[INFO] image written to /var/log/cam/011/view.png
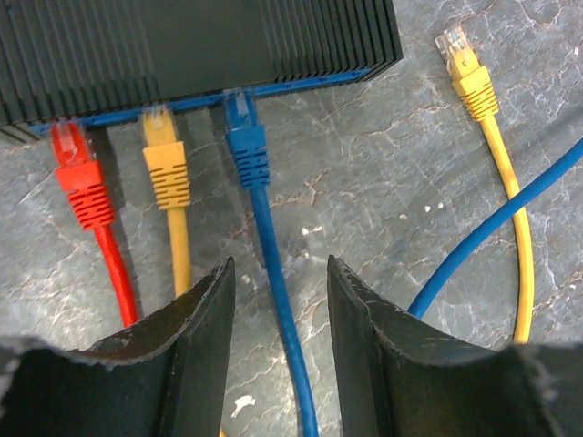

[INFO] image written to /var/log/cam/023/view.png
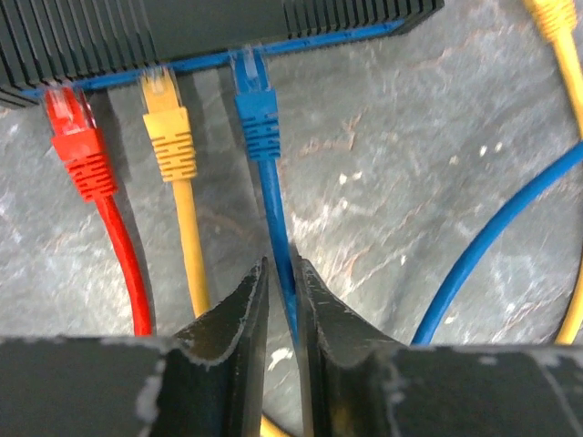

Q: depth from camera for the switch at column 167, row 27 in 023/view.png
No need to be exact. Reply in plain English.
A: By my estimate, the switch at column 167, row 27 in 023/view.png is 0.11 metres from the camera.
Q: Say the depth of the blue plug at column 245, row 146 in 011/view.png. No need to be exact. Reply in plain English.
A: The distance from the camera to the blue plug at column 245, row 146 in 011/view.png is 0.14 metres.
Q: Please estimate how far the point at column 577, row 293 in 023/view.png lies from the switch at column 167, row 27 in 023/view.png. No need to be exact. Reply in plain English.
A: The Euclidean distance from the point at column 577, row 293 in 023/view.png to the switch at column 167, row 27 in 023/view.png measures 0.20 metres.
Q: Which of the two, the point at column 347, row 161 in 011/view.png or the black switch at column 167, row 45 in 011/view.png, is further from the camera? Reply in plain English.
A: Comparing the black switch at column 167, row 45 in 011/view.png and the point at column 347, row 161 in 011/view.png, the more distant object is the point at column 347, row 161 in 011/view.png.
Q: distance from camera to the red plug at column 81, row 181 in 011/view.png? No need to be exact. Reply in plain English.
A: The z-distance from the camera to the red plug at column 81, row 181 in 011/view.png is 0.13 metres.
